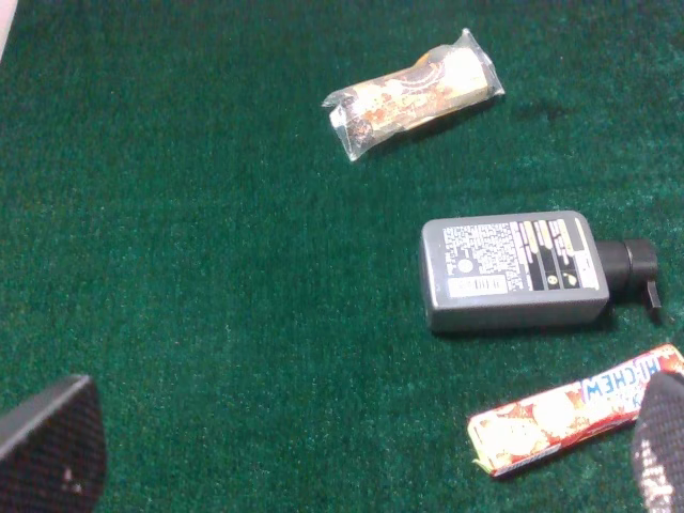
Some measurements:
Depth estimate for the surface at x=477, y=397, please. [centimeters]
36.7

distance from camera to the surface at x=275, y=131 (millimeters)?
472

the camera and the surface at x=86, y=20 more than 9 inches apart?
Yes

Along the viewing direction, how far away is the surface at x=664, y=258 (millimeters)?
415

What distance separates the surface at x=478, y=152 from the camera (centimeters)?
46.1

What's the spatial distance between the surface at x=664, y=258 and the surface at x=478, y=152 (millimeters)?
138

